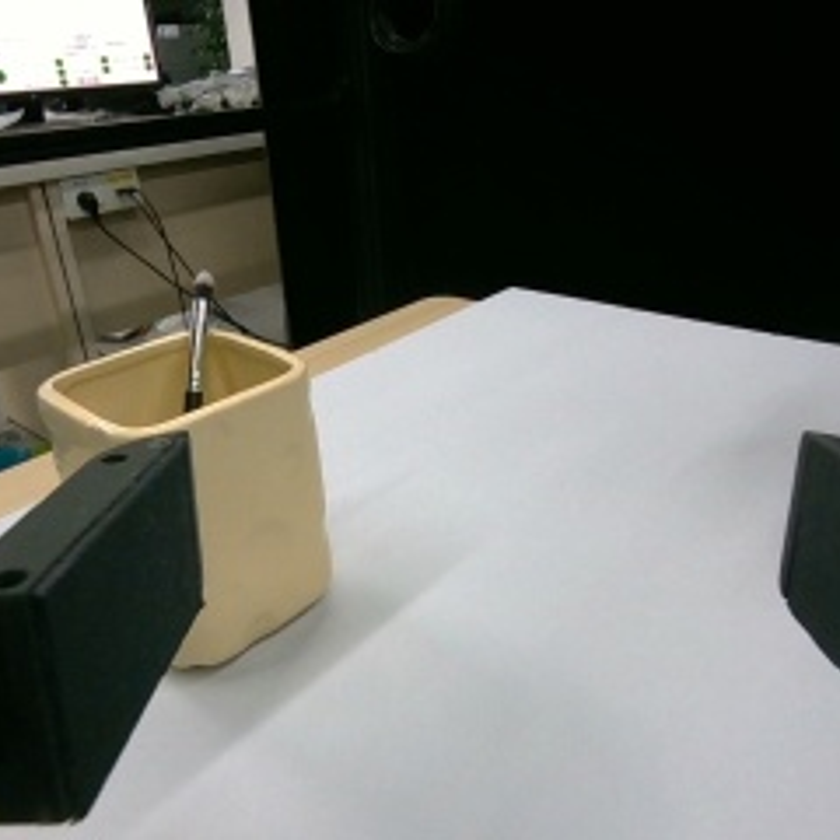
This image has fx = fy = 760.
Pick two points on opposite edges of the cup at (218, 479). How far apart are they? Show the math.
True size ~ 12.8 cm
Edge pixels: (141, 348), (297, 613)
Apparent size = sqrt((297 - 141)**2 + (613 - 348)**2) = 308 px
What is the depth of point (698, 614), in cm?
32.1
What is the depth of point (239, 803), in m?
0.242
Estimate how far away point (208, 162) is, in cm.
171.7
